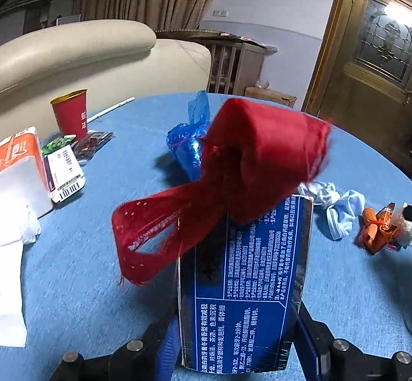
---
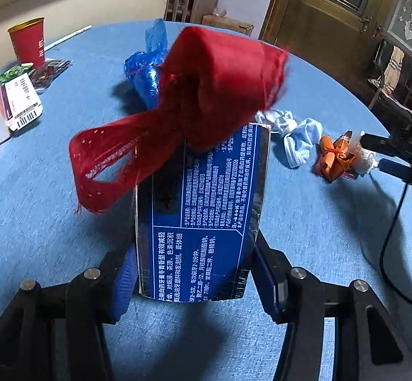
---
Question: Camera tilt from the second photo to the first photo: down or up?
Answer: up

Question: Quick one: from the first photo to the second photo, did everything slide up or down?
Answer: up

